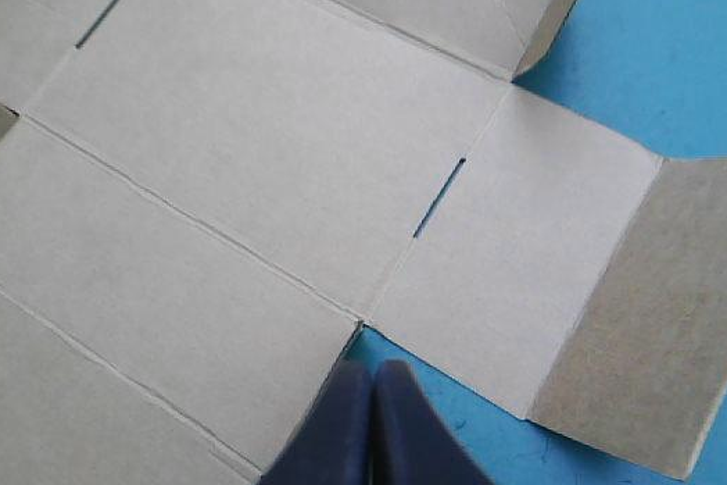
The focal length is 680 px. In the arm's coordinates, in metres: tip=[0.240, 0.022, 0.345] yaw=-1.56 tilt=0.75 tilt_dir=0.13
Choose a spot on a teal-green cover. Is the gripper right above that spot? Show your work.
Teal-green cover: pixel (723, 54)
Spot straight below the gripper: (413, 474)
Gap right in the image ≈ 0.199 m
Gap up in the image ≈ 0.254 m
Image right, in the arm's axes = (cos(yaw), sin(yaw)) = (cos(-1.56), sin(-1.56)) = (0.011, -1.000)
Image up, in the arm's axes = (-sin(yaw), cos(yaw)) = (1.000, 0.011)
Move = gap right × image right + gap up × image up = 0.199 × (0.011, -1.000) + 0.254 × (1.000, 0.011) = (0.256, -0.196) m
New position = tip + move = (0.240, 0.022) + (0.256, -0.196) = (0.496, -0.174) m
Distance to move = √(0.256² + (-0.196)²) = 0.322 m
Lined up (within 0.02 m)? 0.322 ≥ 0.02, so no
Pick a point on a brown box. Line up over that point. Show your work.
Brown box: pixel (265, 138)
Spot straight below the gripper: (413, 474)
Gap right in the image ≈ -0.095 m
Gap up in the image ≈ 0.206 m
Image right, in the arm's axes = (cos(yaw), sin(yaw)) = (cos(-1.56), sin(-1.56)) = (0.011, -1.000)
Image up, in the arm's axes = (-sin(yaw), cos(yaw)) = (1.000, 0.011)
Move = gap right × image right + gap up × image up = -0.095 × (0.011, -1.000) + 0.206 × (1.000, 0.011) = (0.205, 0.097) m
New position = tip + move = (0.240, 0.022) + (0.205, 0.097) = (0.445, 0.119) m
Distance to move = √(0.205² + 0.097²) = 0.227 m
Lined up before moving (within 0.02 m)? 0.227 ≥ 0.02, so no
